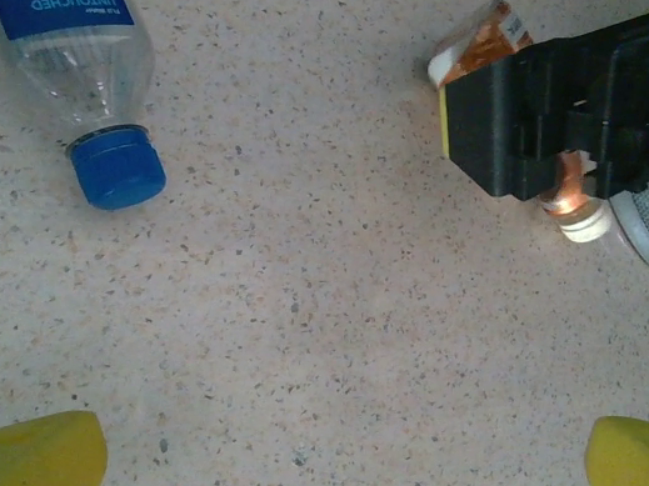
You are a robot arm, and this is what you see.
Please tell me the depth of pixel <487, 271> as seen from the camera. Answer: 30.7 cm.
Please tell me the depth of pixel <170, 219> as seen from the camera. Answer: 22.5 cm.
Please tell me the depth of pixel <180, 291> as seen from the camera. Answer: 22.1 cm.
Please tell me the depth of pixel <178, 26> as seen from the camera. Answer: 24.6 cm.
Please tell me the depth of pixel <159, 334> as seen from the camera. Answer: 21.3 cm.
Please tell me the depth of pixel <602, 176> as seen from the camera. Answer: 19.4 cm.
